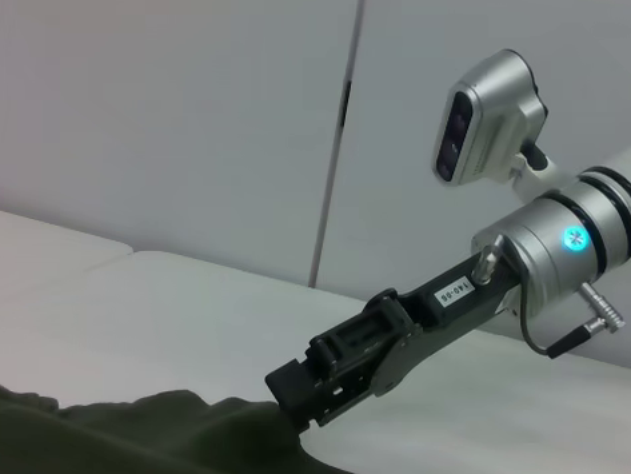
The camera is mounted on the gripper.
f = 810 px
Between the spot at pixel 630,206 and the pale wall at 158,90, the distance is 50.4 centimeters.
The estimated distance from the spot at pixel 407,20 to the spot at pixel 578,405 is 36.1 centimeters.
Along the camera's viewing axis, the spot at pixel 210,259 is 83.5 centimeters out.
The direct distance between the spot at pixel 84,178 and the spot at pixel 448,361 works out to 43.6 centimeters.
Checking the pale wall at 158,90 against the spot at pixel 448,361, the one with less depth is the spot at pixel 448,361.
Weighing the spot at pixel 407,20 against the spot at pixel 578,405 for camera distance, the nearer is the spot at pixel 578,405.
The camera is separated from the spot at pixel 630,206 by 46.1 centimeters.
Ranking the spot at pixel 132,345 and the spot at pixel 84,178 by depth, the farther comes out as the spot at pixel 84,178.
